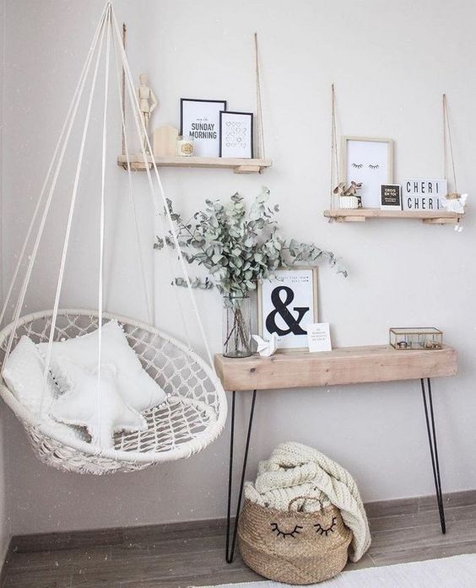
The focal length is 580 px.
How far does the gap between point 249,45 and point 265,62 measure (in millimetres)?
93

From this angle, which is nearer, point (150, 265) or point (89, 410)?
point (89, 410)

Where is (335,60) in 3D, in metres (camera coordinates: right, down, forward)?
(0.43, -1.02, 2.53)

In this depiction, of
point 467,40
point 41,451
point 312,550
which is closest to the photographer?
point 41,451

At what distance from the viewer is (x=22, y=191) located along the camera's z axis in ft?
7.37

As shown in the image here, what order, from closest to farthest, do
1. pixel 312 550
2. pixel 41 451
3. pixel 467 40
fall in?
pixel 41 451
pixel 312 550
pixel 467 40

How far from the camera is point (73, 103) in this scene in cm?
222

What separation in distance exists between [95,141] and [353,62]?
1.17m

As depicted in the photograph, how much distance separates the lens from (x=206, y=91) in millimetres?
2398

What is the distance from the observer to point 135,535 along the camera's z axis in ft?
7.91

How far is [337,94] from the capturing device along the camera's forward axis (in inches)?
99.6

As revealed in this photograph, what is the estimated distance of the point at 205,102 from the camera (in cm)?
238

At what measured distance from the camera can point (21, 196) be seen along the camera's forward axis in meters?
2.25

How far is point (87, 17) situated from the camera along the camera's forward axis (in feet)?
7.48

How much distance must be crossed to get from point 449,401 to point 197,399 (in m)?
1.23

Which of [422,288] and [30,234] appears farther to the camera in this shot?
[422,288]

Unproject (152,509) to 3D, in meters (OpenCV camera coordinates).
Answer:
(-0.36, 0.91, 2.44)

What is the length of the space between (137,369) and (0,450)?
1.99 feet

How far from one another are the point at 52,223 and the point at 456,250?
1.81 metres

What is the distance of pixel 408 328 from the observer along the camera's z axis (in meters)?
2.63

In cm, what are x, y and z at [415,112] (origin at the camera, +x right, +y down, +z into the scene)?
(80, -82, 262)

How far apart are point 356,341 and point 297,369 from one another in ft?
1.48

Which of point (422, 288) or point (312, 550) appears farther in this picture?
point (422, 288)
